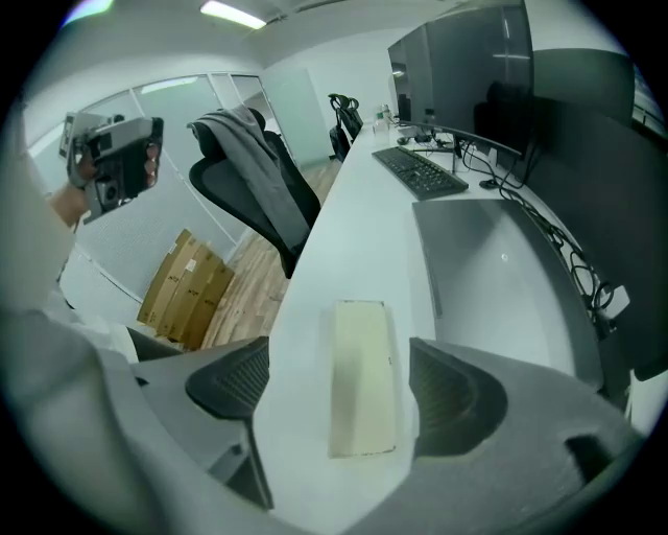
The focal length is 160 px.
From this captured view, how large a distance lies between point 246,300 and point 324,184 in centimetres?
217.1

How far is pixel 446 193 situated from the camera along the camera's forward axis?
307mm

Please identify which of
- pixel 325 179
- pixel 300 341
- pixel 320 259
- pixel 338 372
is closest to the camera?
pixel 338 372

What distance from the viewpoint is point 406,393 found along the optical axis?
12.9cm

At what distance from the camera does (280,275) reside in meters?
1.352

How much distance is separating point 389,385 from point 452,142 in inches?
34.12

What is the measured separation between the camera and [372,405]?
0.113 metres

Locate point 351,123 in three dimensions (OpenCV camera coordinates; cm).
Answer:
(13.9, -127.3, 116.9)

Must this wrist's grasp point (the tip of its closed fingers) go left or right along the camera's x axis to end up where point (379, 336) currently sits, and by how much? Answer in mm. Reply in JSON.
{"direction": "right", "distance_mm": 53}

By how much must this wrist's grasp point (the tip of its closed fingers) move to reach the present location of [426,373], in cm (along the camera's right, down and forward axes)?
(5.4, 0.5, -4.2)

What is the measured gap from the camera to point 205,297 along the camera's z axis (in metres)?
1.170

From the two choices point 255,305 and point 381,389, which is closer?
point 381,389

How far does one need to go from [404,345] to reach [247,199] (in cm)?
61.0

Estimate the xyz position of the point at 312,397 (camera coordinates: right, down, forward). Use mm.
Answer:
(-28, 159, 149)

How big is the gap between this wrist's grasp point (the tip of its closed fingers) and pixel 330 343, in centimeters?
9.7

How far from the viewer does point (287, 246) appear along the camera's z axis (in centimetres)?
61.0

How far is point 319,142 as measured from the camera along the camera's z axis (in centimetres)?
308.8

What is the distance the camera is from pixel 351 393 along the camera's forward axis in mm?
124

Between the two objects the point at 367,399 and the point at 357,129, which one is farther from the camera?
the point at 357,129

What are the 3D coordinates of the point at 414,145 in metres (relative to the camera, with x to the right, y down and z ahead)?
(0.371, -0.548, 0.596)

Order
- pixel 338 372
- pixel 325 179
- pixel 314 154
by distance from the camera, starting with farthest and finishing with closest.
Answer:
pixel 314 154 → pixel 325 179 → pixel 338 372

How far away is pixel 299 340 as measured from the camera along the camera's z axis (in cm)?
20.0

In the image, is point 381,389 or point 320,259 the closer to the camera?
point 381,389

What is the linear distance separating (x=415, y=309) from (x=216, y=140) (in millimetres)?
713

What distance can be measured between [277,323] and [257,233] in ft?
6.833

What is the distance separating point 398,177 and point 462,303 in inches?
15.07

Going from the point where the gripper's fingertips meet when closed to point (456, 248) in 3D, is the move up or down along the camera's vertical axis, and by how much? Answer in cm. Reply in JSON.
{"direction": "up", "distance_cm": 7.3}
